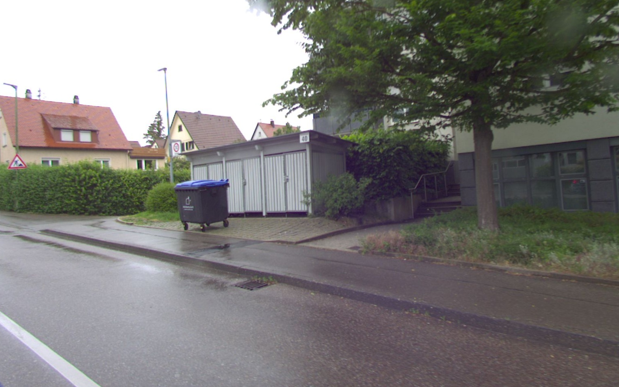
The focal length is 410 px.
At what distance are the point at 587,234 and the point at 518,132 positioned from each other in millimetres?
4889

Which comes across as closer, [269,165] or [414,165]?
[269,165]

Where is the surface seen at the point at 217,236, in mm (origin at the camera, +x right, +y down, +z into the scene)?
(-2287, 1019, 10028)

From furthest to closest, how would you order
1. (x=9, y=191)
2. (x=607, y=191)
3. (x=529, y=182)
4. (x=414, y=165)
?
(x=9, y=191), (x=414, y=165), (x=529, y=182), (x=607, y=191)

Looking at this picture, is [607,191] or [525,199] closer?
[607,191]

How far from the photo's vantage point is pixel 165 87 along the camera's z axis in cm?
1748

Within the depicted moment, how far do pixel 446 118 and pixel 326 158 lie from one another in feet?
14.9

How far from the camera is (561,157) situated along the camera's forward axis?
10.5 m

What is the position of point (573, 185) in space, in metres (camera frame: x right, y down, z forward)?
(6.74, -0.21, 10.48)

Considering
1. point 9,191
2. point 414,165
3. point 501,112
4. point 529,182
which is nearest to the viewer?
point 501,112

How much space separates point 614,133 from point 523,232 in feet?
15.9

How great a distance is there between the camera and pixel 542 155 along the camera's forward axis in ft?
35.7

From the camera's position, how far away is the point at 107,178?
783 inches

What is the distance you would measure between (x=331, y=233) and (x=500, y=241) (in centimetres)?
362

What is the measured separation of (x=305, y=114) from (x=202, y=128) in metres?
46.0

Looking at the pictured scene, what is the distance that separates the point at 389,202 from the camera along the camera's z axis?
11.9 m

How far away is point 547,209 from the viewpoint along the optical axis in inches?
354

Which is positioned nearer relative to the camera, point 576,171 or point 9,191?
point 576,171

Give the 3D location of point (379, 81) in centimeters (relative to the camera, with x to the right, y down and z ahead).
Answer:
(121, -187, 693)

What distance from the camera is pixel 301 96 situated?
8507 millimetres

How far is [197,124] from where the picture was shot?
53440 millimetres

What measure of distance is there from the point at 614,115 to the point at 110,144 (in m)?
42.4

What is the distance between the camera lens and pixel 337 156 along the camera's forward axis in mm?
11999
